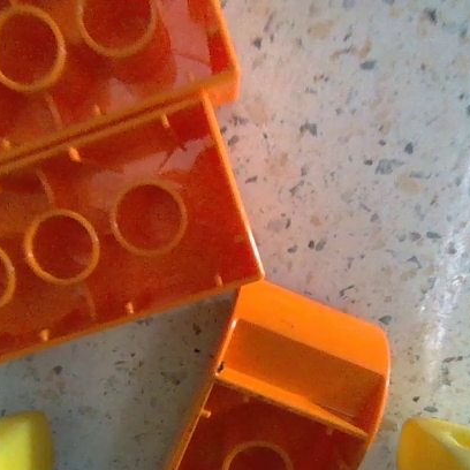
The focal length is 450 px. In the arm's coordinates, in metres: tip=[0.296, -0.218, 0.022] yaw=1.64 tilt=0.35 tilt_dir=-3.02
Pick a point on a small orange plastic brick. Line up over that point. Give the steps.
Small orange plastic brick: at (280, 431)
Spot straight below the gripper: (223, 440)
Gap right in the image ≈ 0.011 m
Gap up in the image ≈ 0.007 m
Image right, in the arm's axes = (cos(yaw), sin(yaw)) = (cos(1.64), sin(1.64)) = (-0.069, 0.998)
Image up, in the arm's axes = (-sin(yaw), cos(yaw)) = (-0.998, -0.069)
Move = gap right × image right + gap up × image up = 0.011 × (-0.069, 0.998) + 0.007 × (-0.998, -0.069) = (-0.008, 0.010) m
Target = tip + move = (0.296, -0.218) + (-0.008, 0.010) = (0.288, -0.208) m
Distance to move = √((-0.008)² + 0.010²) = 0.013 m
Lined up before the move (within 0.02 m)? 0.013 < 0.02, so yes
